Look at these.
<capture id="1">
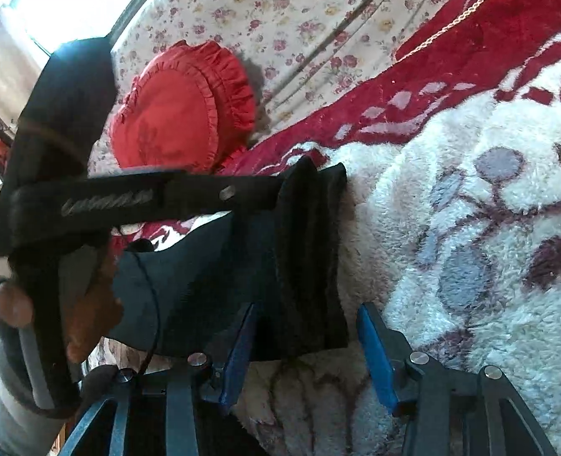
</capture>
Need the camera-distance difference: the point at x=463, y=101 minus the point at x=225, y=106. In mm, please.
-310

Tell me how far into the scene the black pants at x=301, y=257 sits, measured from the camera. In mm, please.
124

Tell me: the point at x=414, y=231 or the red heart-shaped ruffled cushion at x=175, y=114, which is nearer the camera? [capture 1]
point at x=414, y=231

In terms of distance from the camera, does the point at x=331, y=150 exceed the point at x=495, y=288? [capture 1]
yes

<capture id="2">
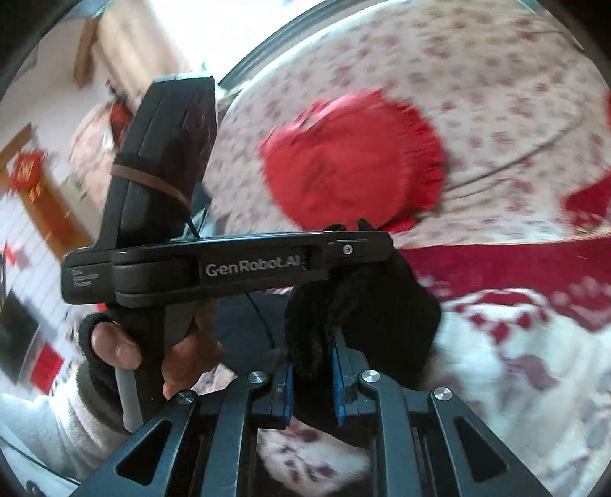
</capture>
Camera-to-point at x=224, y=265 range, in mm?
72

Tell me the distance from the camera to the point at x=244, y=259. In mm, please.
75

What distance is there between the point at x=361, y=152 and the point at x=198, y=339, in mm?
411

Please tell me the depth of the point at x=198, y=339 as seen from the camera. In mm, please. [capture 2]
111

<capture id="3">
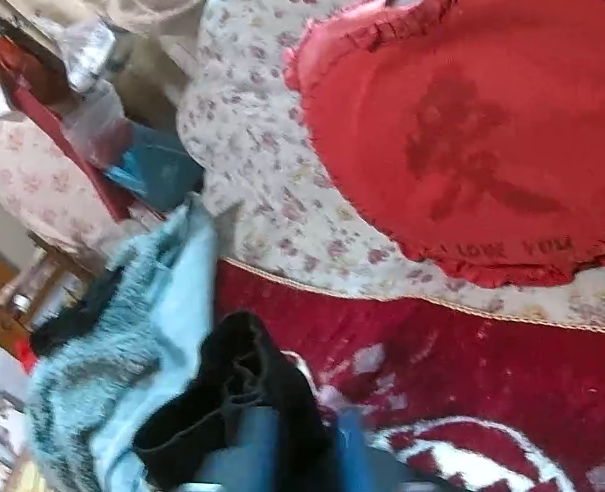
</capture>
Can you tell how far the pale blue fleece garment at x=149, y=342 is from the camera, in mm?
495

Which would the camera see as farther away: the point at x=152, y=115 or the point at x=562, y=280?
point at x=152, y=115

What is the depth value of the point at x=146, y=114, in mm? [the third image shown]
1186

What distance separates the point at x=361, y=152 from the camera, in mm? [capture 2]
391

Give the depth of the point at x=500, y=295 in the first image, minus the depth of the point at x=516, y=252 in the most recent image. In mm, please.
-227

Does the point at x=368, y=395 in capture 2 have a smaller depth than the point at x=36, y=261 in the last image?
yes

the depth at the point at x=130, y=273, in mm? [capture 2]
60

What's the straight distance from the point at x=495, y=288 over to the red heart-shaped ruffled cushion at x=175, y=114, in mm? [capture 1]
523

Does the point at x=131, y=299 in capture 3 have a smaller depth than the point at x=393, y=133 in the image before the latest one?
no

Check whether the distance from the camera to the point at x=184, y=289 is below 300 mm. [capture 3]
no

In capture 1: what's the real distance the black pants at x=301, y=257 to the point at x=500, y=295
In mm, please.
91

